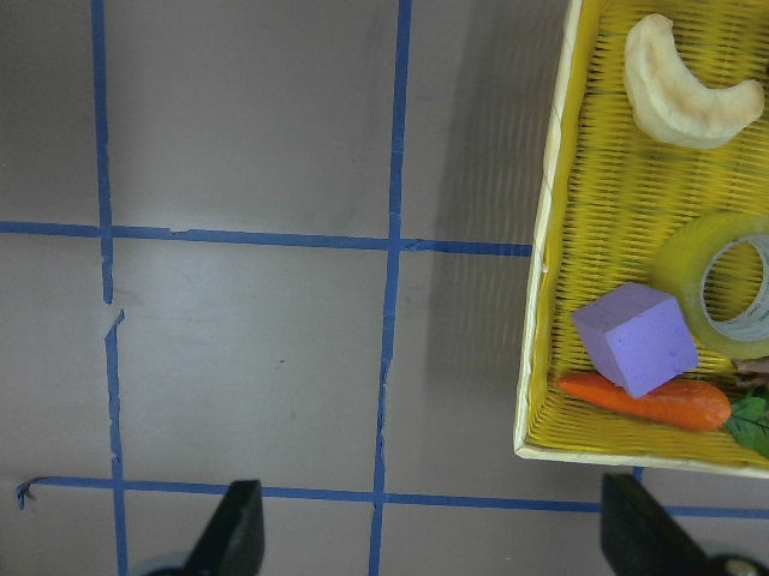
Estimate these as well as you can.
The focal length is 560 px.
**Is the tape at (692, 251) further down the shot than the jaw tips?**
No.

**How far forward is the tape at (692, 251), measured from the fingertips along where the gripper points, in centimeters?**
Only counting the approach direction, the tape at (692, 251) is forward of the fingertip plane by 28.0 centimeters.

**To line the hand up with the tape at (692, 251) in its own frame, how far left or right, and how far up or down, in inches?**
To line the gripper up with the tape at (692, 251) in its own frame, it should move 8.7 inches right and 2.3 inches up.

